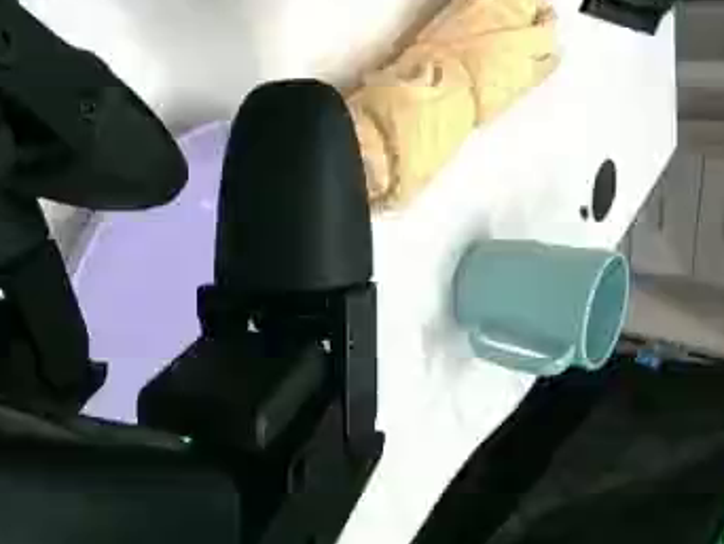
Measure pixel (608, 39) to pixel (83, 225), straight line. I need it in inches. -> About 20.6 in, straight-line.
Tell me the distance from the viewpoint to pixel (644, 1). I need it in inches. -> It's about 10.2 in away.
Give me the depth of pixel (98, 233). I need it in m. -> The camera is 0.309 m from pixel (98, 233).
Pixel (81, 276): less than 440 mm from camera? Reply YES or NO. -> YES
